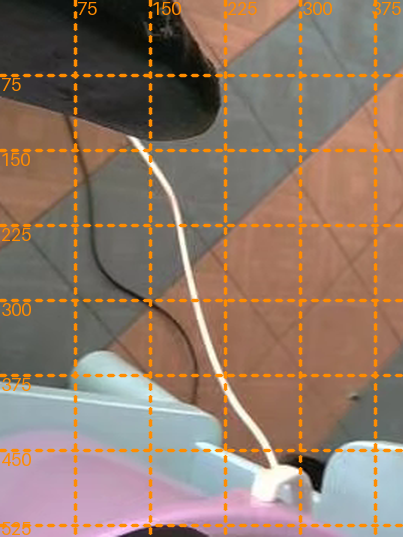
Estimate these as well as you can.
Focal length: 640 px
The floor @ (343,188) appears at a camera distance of 103.1 centimetres.
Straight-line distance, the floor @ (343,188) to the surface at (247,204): 18.0 centimetres.
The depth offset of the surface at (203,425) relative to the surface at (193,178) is -31.9 centimetres.
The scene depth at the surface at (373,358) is 105.0 centimetres.
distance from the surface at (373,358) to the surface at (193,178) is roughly 43.5 centimetres
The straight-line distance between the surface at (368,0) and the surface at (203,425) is 79.8 centimetres.
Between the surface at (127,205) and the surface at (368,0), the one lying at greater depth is the surface at (368,0).
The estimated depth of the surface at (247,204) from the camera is 96.4 centimetres.
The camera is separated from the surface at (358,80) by 104.6 centimetres.
